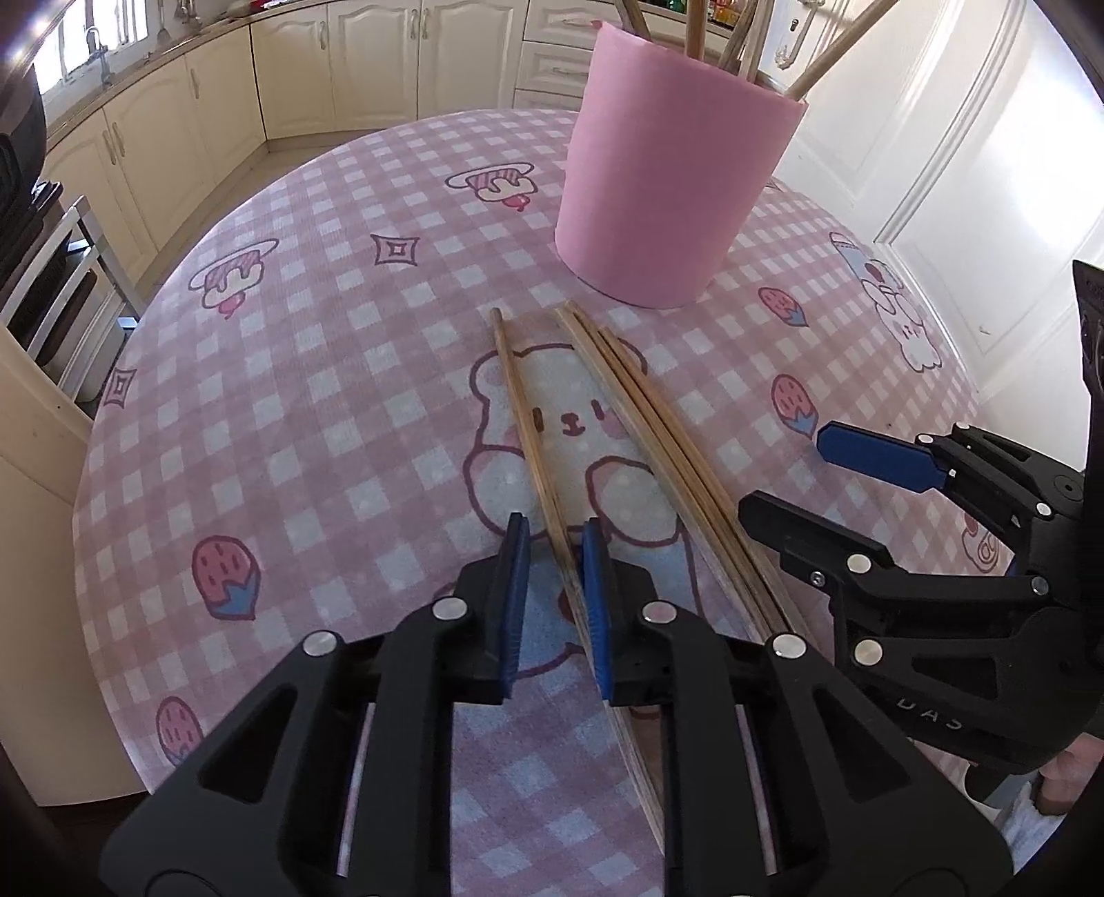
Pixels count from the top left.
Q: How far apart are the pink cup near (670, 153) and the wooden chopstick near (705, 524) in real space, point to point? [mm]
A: 123
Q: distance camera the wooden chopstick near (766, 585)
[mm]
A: 125
